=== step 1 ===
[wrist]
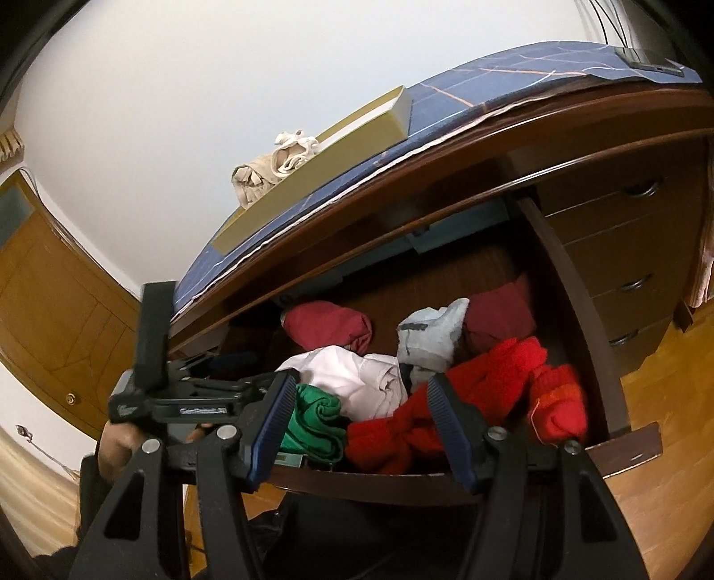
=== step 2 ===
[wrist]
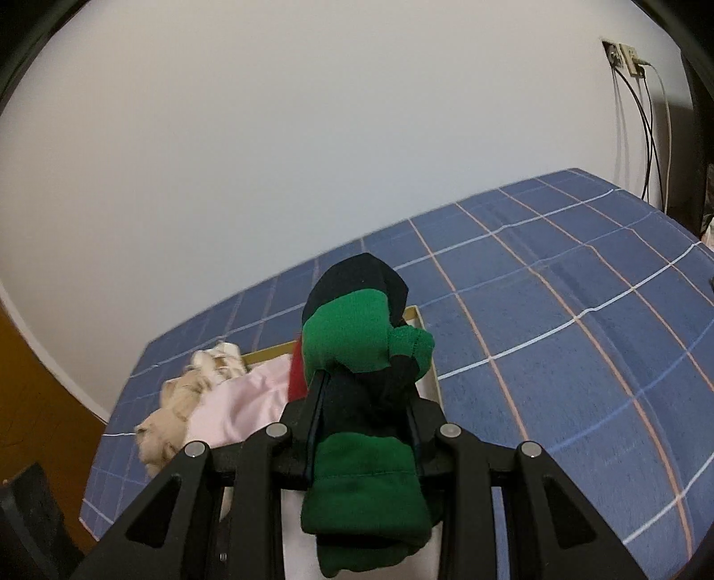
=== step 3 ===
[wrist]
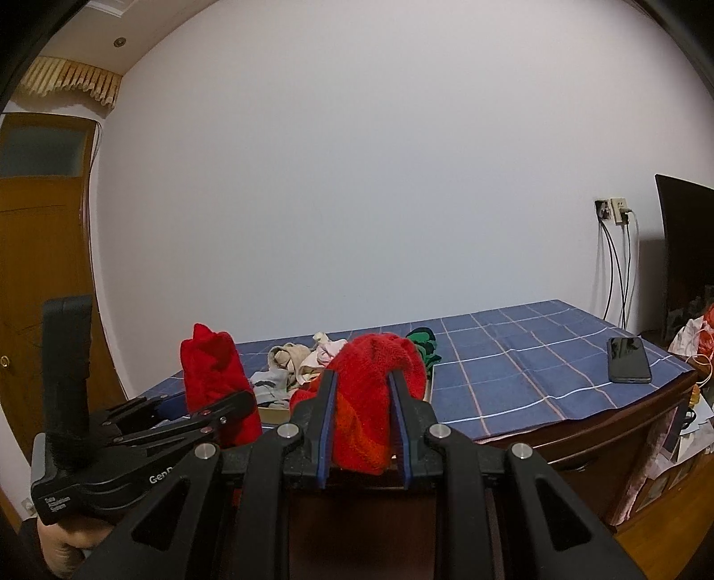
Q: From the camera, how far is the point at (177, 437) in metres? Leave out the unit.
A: 0.112
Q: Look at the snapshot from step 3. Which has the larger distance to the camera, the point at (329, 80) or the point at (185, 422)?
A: point at (329, 80)
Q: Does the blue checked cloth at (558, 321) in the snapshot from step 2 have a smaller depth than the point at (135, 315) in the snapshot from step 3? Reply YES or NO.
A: YES
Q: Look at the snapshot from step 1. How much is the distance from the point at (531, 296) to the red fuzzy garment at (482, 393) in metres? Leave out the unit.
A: 0.104
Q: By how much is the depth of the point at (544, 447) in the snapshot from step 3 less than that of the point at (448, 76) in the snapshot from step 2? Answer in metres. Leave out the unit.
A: 0.081
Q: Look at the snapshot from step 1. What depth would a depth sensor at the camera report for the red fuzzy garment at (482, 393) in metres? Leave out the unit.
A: 0.163
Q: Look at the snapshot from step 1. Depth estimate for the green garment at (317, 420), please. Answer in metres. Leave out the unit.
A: 0.192
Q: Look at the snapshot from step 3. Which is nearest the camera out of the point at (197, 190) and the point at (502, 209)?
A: point at (502, 209)
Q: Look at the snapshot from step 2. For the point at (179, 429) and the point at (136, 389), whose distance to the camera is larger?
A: point at (136, 389)
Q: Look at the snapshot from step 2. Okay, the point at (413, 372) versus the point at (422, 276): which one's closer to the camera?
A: point at (413, 372)
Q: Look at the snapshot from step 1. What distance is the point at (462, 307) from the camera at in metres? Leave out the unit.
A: 0.214
